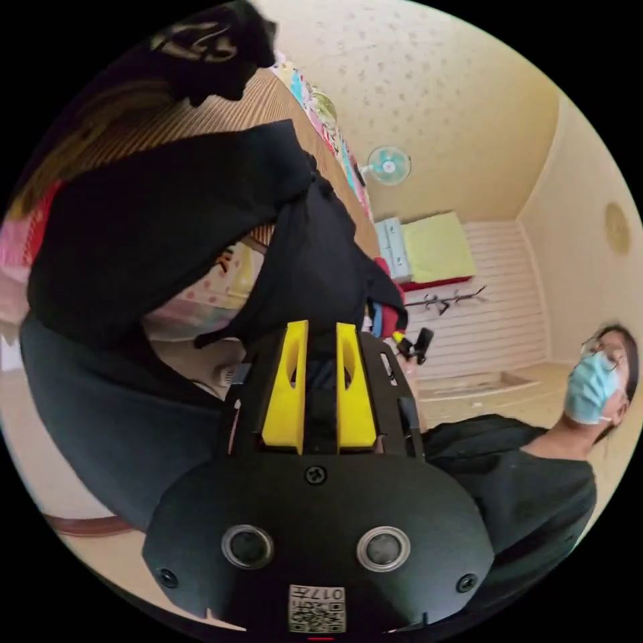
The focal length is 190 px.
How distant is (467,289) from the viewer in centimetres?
231.7

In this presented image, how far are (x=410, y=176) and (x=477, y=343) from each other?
8.028 feet

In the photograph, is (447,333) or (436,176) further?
(447,333)

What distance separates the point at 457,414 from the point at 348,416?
168.7 centimetres

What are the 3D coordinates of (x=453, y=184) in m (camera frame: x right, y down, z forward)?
(1.645, -1.821, 1.628)

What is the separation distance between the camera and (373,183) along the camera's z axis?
5.975ft

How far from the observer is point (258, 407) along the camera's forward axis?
0.070 metres

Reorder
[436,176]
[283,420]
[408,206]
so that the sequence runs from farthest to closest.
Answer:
[408,206] > [436,176] > [283,420]

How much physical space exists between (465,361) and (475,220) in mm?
2313

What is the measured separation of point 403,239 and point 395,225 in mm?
243

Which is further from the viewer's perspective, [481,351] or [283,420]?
[481,351]

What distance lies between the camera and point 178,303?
168 millimetres

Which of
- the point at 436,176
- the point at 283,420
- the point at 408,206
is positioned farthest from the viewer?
the point at 408,206

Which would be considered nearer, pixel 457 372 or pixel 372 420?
pixel 372 420

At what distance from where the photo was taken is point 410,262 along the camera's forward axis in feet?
7.926

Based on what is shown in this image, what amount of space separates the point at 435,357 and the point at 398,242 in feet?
5.818

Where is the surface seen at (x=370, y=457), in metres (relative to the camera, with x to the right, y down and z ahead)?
(0.014, 0.040, 0.049)

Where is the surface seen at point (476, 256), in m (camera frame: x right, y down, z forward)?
(2.380, -1.113, 2.250)

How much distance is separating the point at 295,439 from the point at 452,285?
312.0 centimetres

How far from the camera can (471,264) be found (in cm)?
206.5

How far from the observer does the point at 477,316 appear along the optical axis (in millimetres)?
2254

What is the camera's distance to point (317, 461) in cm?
4.9

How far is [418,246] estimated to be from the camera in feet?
7.801
